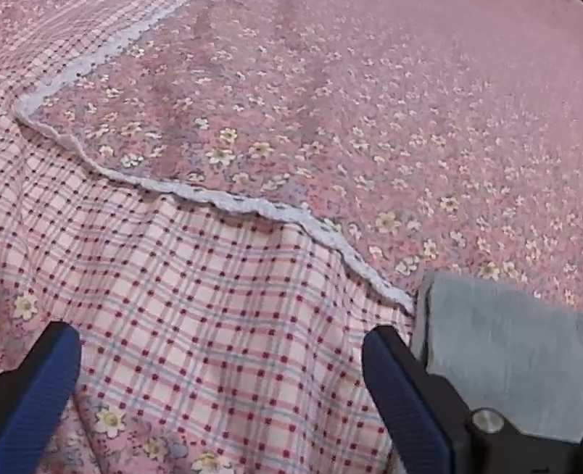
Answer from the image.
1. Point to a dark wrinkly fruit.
Not in frame
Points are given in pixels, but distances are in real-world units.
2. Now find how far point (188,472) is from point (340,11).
465 millimeters
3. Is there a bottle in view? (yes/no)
No
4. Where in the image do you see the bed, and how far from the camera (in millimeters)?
(309,64), 308 millimeters
